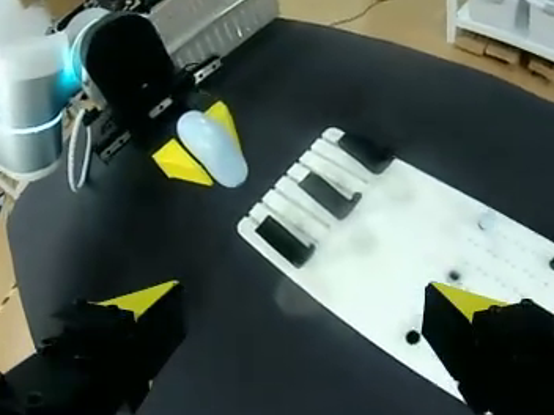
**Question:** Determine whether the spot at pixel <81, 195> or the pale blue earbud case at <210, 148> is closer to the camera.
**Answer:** pale blue earbud case at <210, 148>

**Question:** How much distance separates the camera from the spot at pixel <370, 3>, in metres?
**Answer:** 1.79

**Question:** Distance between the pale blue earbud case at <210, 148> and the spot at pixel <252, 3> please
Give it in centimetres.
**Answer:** 44

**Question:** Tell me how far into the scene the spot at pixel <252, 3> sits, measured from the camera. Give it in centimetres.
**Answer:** 50

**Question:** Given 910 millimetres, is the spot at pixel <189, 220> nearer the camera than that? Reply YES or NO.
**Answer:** YES

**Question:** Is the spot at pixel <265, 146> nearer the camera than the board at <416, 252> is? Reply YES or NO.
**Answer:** NO

